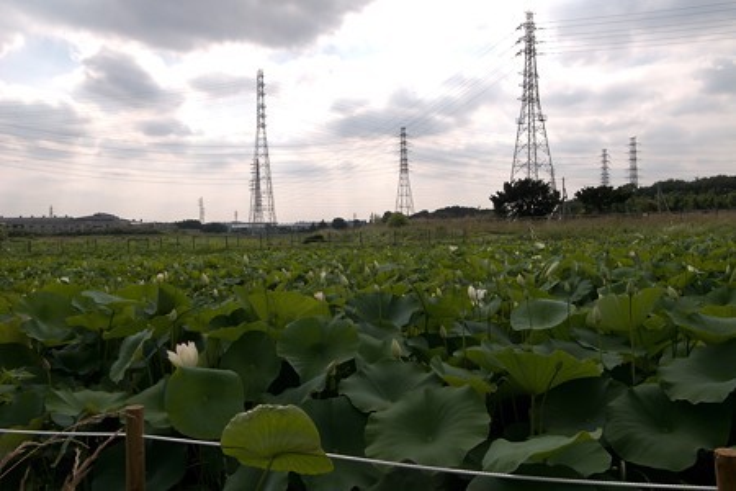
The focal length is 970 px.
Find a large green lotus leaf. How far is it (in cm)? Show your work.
Pixel: (429, 426)
Endpoints: (367, 439), (488, 414)
Span in pixels = √((488 - 367)² + (439 - 414)²) = 124 px
Real span ≈ 48.0 cm
Depth = focal length × real span / span in pixels = 970 × 48.0 / 124 = 375.5 cm
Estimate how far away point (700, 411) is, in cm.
378.2
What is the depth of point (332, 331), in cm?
389.3
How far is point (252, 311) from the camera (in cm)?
397.9
